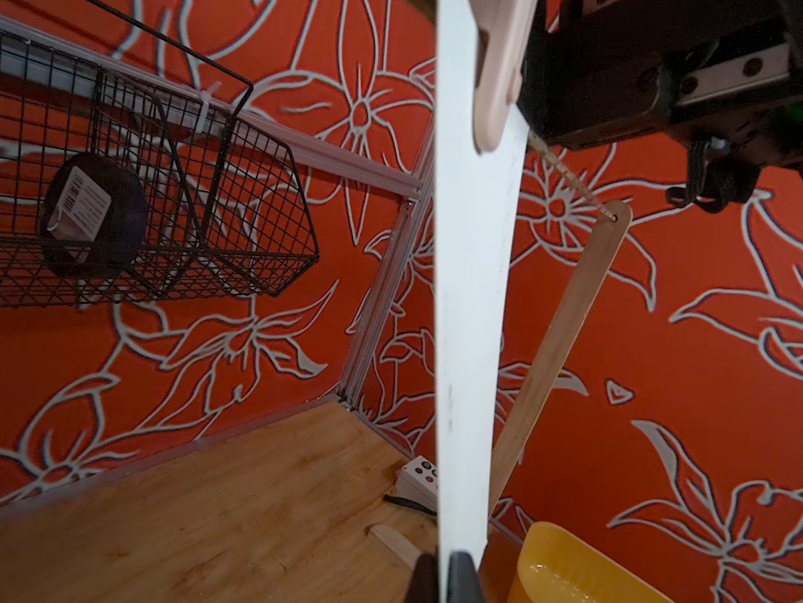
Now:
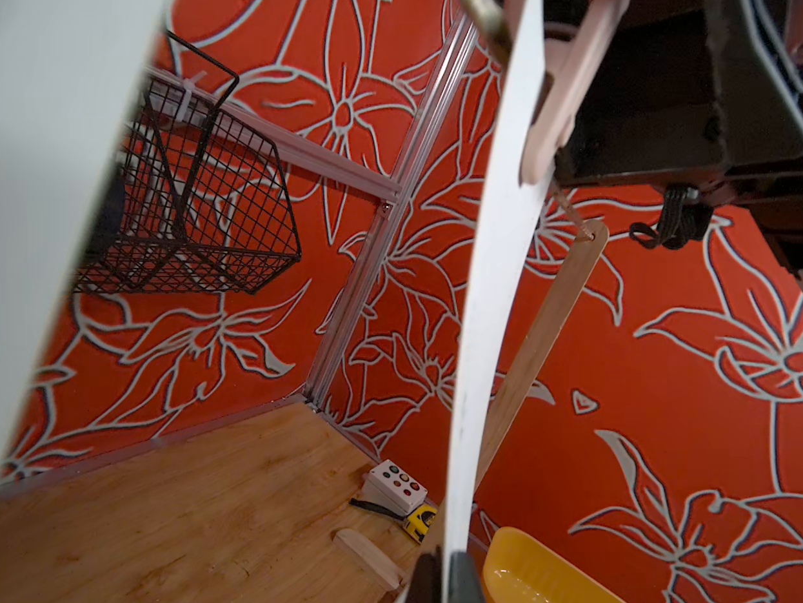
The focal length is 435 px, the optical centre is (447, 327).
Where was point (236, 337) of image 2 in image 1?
[268, 340]
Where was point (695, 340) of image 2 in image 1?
[737, 323]
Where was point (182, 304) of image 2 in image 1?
[214, 310]
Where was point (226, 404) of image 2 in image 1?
[263, 405]
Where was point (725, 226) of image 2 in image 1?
[765, 200]
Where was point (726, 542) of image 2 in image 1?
[779, 536]
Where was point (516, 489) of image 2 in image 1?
[550, 483]
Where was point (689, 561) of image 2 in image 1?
[738, 556]
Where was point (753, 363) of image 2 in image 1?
[802, 345]
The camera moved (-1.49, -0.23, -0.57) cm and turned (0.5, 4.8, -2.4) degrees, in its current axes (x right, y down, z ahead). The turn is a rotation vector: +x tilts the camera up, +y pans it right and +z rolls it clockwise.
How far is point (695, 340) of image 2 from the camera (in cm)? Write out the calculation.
Same point in image 1: (737, 323)
Lens distortion: small
With the camera's turn undone = (737, 323) rotated by (-0.5, -4.8, 2.4) degrees = (687, 338)
Disparity in x = 687 - 695 = -8 px, too small to triangulate
Depth by eye ~ 62.0 cm
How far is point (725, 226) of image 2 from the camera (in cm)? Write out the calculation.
Same point in image 1: (765, 200)
Lens distortion: small, but non-square pixels can throw off triangulation
Depth by eye ~ 59.5 cm
